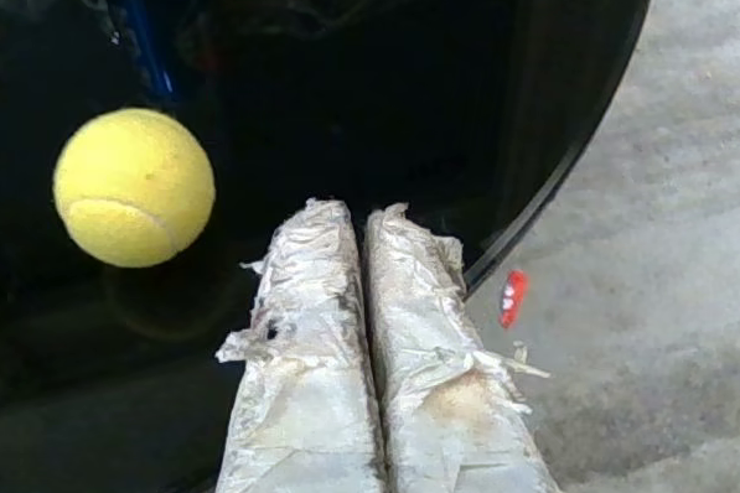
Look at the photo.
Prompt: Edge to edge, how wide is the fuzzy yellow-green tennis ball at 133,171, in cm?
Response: 6.1 cm

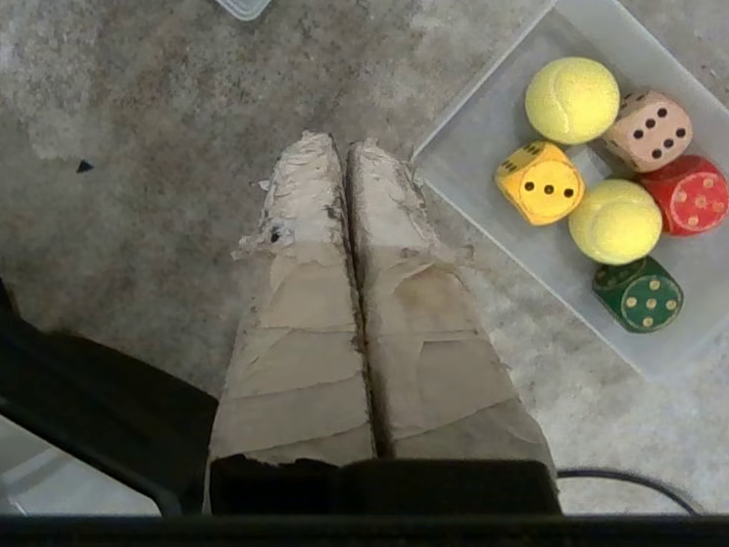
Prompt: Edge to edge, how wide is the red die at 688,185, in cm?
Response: 5.0 cm

